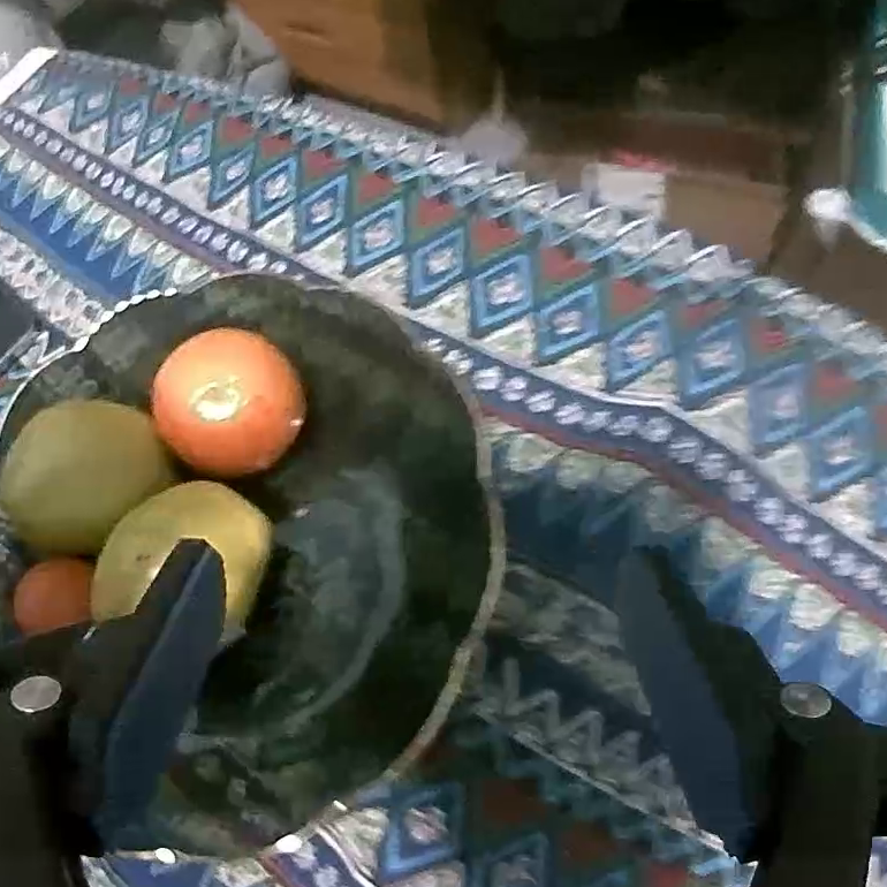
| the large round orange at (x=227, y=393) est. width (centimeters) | 6.4 |
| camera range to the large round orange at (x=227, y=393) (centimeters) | 27.9 |
